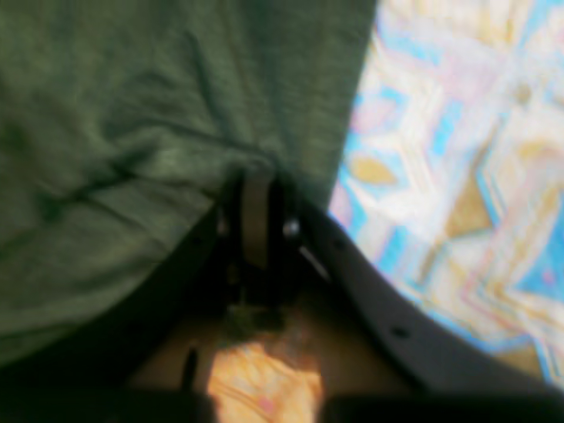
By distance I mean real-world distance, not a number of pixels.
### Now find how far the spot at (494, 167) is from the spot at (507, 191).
roughly 9 mm

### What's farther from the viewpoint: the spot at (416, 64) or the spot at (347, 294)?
the spot at (416, 64)

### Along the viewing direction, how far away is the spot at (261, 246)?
97 mm from the camera.

